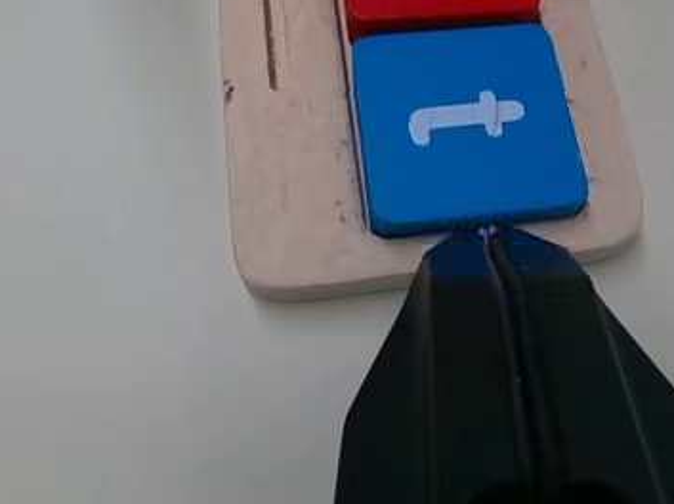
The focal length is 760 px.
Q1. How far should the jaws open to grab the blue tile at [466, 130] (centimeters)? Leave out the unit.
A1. 3.3

